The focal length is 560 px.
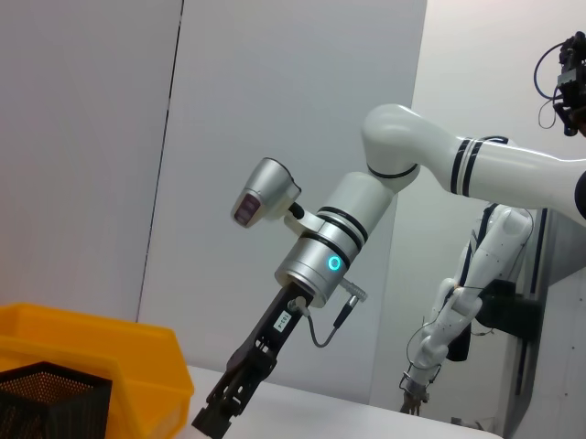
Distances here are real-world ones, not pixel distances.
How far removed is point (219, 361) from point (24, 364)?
46.8 cm

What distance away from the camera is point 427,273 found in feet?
8.196

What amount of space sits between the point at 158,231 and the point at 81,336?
0.362 metres

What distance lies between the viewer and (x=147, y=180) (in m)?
0.940

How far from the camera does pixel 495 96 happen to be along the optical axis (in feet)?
8.009

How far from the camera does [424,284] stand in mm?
2498

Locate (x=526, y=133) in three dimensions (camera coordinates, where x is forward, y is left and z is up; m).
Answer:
(2.420, -1.027, 0.385)

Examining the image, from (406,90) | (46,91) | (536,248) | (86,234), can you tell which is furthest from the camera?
(536,248)

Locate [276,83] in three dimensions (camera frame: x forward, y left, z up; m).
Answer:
(0.937, 0.018, 0.233)

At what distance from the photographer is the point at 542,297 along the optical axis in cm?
198.9

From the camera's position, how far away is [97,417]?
446mm

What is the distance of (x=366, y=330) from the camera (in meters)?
0.896

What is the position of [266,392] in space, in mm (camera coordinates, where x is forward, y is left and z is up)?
(834, 30, -255)

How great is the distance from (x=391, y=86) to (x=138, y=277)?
1.737 feet

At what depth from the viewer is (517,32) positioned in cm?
242.5

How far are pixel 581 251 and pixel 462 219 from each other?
59.2 cm

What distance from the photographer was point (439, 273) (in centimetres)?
248.8

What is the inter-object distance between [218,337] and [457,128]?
1862 millimetres

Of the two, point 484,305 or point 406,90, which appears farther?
point 484,305

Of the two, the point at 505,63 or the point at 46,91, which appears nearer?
the point at 46,91

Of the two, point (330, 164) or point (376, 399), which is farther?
point (376, 399)

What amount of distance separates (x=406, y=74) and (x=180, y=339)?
0.578m

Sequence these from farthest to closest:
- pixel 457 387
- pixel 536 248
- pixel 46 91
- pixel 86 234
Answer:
pixel 457 387 > pixel 536 248 > pixel 86 234 > pixel 46 91
